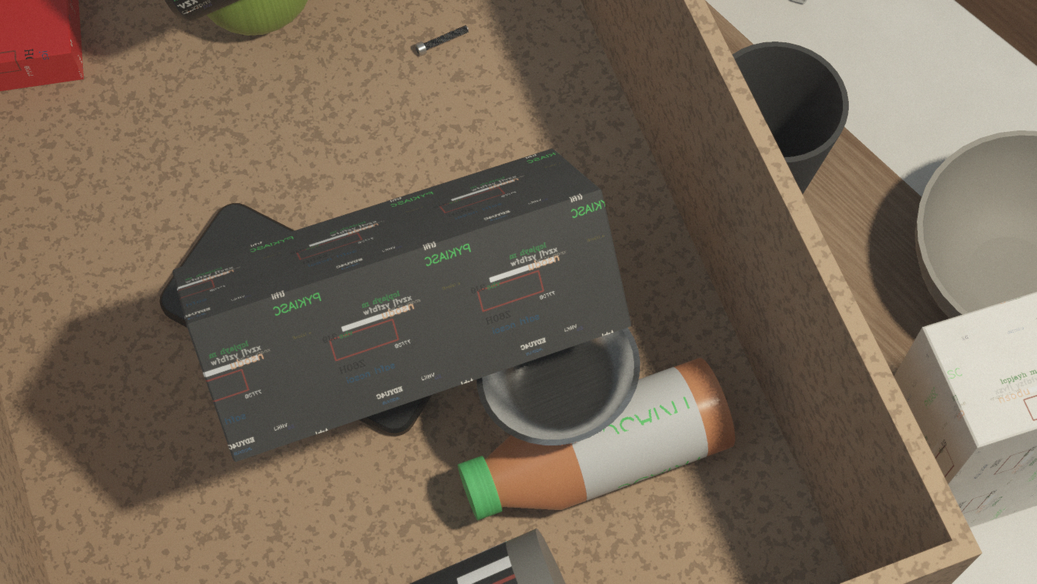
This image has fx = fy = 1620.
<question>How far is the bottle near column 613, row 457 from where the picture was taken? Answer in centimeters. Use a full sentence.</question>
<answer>The bottle near column 613, row 457 is at a depth of 80.3 cm.</answer>
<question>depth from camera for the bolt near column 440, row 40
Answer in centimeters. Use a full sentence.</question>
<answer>The depth of the bolt near column 440, row 40 is 94.7 cm.</answer>
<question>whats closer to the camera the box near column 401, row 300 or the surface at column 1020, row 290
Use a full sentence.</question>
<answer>Weighing the box near column 401, row 300 against the surface at column 1020, row 290 for camera distance, the nearer is the box near column 401, row 300.</answer>
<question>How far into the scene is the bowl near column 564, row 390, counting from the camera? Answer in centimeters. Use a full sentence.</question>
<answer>The camera depth at the bowl near column 564, row 390 is 81.2 cm.</answer>
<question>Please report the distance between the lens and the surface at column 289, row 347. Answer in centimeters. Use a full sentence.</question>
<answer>The surface at column 289, row 347 is at a depth of 72.4 cm.</answer>
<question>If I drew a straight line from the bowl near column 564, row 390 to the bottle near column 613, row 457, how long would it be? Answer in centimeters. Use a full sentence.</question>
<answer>The bowl near column 564, row 390 and the bottle near column 613, row 457 are 4.1 cm apart.</answer>
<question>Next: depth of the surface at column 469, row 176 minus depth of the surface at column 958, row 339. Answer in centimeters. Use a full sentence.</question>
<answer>How much farther the surface at column 469, row 176 is than the surface at column 958, row 339 from the camera: 10.5 cm.</answer>
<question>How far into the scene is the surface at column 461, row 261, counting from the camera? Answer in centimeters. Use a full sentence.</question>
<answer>In this image, the depth of the surface at column 461, row 261 is roughly 73.4 cm.</answer>
